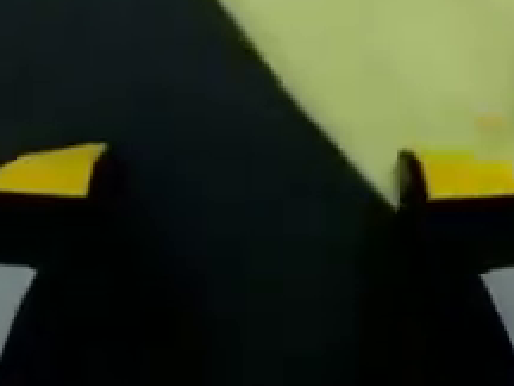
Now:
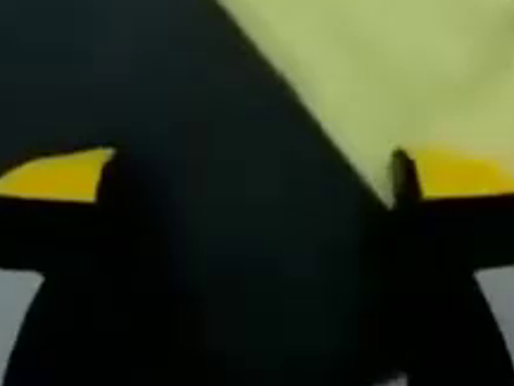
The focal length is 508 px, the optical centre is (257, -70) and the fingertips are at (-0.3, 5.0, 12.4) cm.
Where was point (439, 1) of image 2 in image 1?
[468, 36]
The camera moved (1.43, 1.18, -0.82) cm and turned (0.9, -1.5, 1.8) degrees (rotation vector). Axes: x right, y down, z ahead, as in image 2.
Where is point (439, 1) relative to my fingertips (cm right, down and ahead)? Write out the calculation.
Match in image 1: (468, 36)
Lens distortion: too large to triangulate
Depth ≈ 15.8 cm
Right of the camera ≈ 6.0 cm
Down from the camera ≈ 2.3 cm
Offset = (right, down, depth) - fingertips = (6.0, 2.3, 15.8) - (-0.3, 5.0, 12.4) = (6.3, -2.7, 3.4) cm
Between the fingers? no
